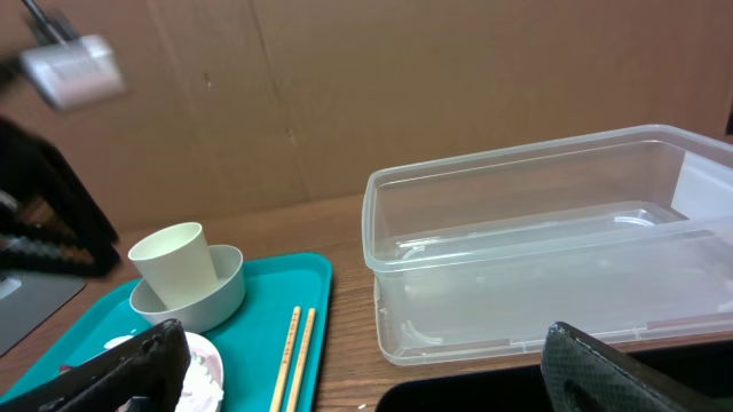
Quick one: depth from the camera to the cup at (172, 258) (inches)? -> 14.6in.
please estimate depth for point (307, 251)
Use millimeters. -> 506mm.
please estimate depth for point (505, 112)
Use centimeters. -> 56.8cm.
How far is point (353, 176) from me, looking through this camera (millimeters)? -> 633mm.
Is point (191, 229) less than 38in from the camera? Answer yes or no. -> Yes.
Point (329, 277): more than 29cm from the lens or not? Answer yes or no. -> Yes.
